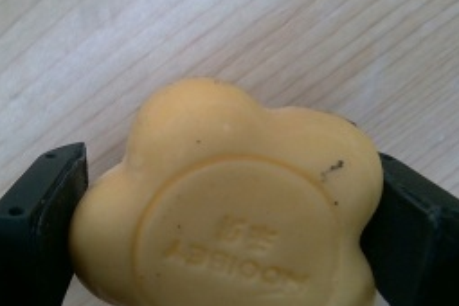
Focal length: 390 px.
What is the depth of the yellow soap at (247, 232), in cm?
6.6
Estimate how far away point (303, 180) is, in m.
0.060
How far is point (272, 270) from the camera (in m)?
0.062
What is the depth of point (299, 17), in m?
0.113
